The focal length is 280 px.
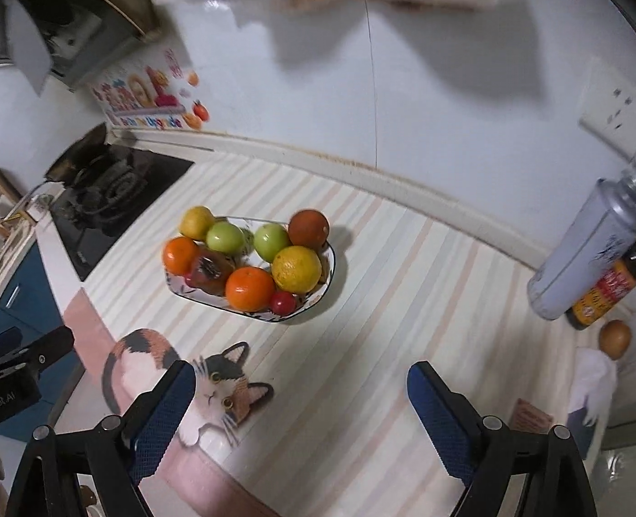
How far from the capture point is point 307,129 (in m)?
0.47

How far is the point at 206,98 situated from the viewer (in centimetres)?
52.9

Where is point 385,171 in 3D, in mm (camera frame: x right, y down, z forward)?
(112, -145, 447)

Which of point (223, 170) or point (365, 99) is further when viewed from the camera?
point (223, 170)

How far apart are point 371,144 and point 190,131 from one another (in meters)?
0.53

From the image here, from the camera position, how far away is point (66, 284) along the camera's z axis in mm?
477

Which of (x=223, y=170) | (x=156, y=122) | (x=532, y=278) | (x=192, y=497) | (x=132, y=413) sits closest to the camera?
(x=132, y=413)

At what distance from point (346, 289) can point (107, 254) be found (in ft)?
1.71

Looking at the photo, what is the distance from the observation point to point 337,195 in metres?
0.49

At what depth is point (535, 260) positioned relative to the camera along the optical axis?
0.35 m

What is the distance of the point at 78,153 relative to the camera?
629mm

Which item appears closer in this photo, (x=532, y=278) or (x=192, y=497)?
(x=192, y=497)

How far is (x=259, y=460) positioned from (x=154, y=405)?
26.4 centimetres

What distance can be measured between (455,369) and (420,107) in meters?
0.34

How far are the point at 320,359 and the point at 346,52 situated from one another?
15.95 inches

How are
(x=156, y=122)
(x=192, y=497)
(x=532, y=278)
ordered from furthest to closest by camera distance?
1. (x=156, y=122)
2. (x=532, y=278)
3. (x=192, y=497)

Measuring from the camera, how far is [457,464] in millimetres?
63

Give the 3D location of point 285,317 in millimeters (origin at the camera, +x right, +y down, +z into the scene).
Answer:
(-40, 72, 338)

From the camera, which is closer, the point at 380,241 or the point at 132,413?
the point at 132,413

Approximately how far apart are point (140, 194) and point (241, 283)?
1.593 feet

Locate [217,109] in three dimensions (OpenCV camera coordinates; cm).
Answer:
(-21.8, -34.1, 54.3)

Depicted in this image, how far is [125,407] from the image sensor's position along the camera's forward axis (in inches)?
12.08

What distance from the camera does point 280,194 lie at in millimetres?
512
